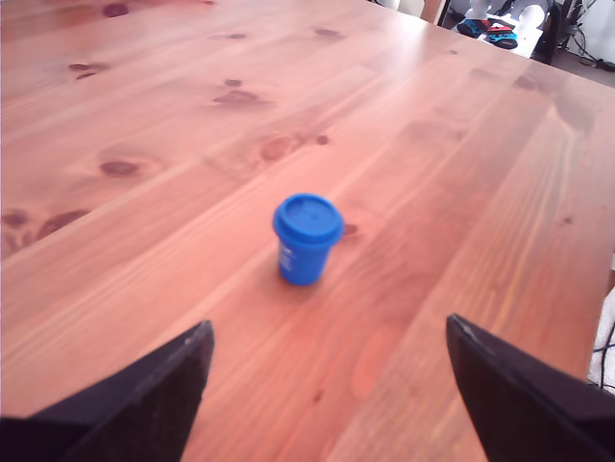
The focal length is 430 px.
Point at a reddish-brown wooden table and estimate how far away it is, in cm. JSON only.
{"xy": [145, 115], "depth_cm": 33.5}
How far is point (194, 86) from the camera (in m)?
0.380
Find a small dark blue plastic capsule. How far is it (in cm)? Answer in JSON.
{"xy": [306, 240], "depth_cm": 20.8}
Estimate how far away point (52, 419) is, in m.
0.072
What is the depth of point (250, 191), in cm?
28.9
